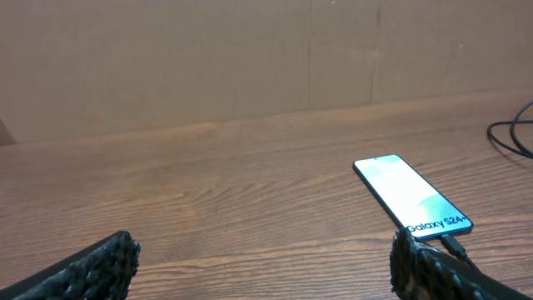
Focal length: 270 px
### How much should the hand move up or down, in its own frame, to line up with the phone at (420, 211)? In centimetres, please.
down: 13.3 cm

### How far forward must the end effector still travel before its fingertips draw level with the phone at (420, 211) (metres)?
0.184 m

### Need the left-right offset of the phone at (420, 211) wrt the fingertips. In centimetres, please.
right: 18.2 cm

